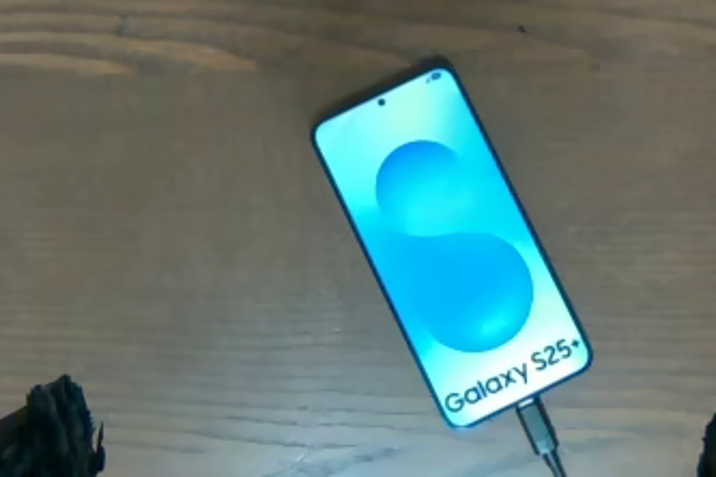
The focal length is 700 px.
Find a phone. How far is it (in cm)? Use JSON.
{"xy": [405, 151], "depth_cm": 32.6}
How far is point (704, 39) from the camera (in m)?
0.342
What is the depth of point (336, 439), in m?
0.324
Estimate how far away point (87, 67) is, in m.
0.337
